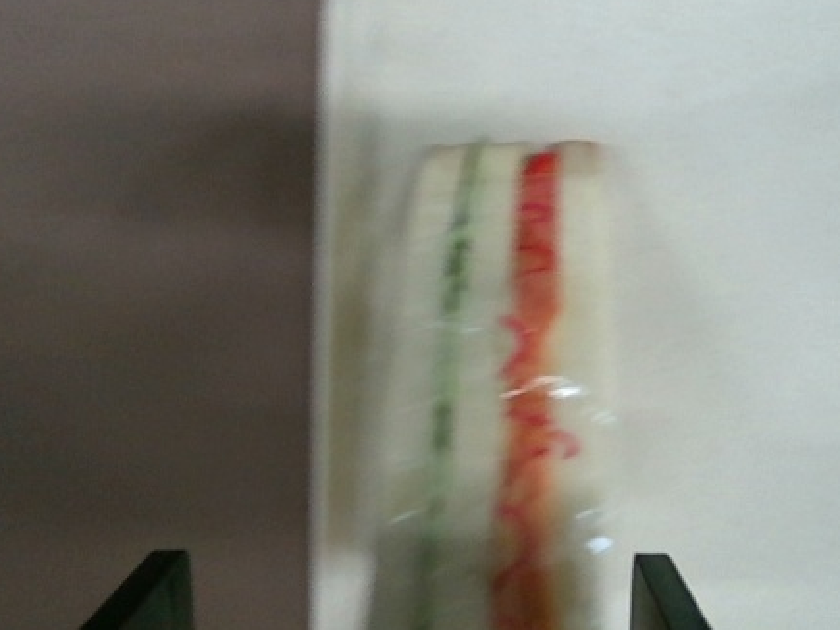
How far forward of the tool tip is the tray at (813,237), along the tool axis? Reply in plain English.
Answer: Ignoring sideways offset, the tray at (813,237) is ahead of the fingertips along the tool axis by 6 cm.
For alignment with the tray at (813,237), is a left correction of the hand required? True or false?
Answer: False.
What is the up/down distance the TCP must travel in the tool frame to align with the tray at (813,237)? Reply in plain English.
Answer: In the end effector frame, the vertical misalignment between the approach axis and the tray at (813,237) is 7 cm up.
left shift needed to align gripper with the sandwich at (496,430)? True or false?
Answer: False.
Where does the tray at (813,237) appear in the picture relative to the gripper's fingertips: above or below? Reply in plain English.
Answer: The tray at (813,237) appears above the gripper's fingertips in the picture.
